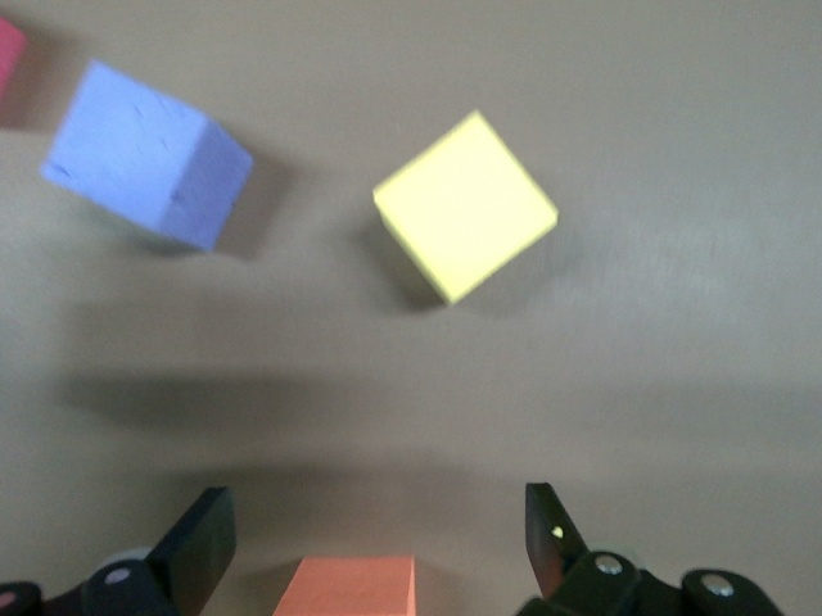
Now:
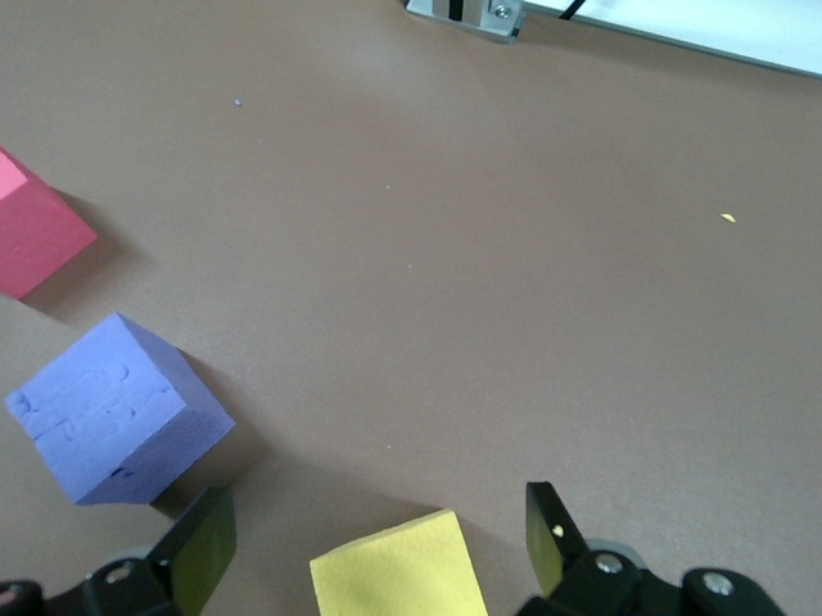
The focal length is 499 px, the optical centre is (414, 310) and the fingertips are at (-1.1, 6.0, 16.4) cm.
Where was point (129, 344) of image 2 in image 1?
[126, 87]
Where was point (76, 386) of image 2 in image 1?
[100, 141]
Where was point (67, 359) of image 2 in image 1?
[77, 120]
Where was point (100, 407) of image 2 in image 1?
[133, 150]
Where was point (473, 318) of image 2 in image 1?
out of view
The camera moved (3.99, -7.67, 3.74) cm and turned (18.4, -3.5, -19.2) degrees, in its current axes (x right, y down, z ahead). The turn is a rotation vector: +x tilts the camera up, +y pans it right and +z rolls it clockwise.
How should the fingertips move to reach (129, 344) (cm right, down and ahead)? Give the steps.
Match in image 1: (126, 87)
Lens distortion: small
With the camera's turn undone = (126, 87) rotated by (-18.4, 3.5, 19.2) degrees = (244, 196)
Shift in y = 196 - 344 = -148 px
Pixels from centre = 196 - 310 = -114 px
Depth = (focal length · move down - pixels from centre · move ahead) / shift = (499 · (-7.67) - (-114) · 3.74) / (-148) = (-3827.33 - (-426.36)) / (-148) = -3400.97 / (-148) = 23.0 cm
Right of the camera ≈ -13.3 cm
Down from the camera ≈ 1.6 cm
Offset = (right, down, depth) - fingertips = (-13.3, 1.6, 23.0) - (-1.1, 6.0, 16.4) = (-12.2, -4.4, 6.6) cm
Between the fingers? no
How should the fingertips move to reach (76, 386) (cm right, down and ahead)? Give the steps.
Match in image 1: (100, 141)
Lens distortion: small
With the camera's turn undone = (100, 141) rotated by (-18.4, 3.5, 19.2) degrees = (202, 230)
Shift in y = 230 - 386 = -156 px
Pixels from centre = 230 - 310 = -80 px
Depth = (focal length · move down - pixels from centre · move ahead) / shift = (499 · (-7.67) - (-80) · 3.74) / (-156) = (-3827.33 - (-299.2)) / (-156) = -3528.13 / (-156) = 22.6 cm
Right of the camera ≈ -15.5 cm
Down from the camera ≈ 3.5 cm
Offset = (right, down, depth) - fingertips = (-15.5, 3.5, 22.6) - (-1.1, 6.0, 16.4) = (-14.4, -2.5, 6.2) cm
Between the fingers? no
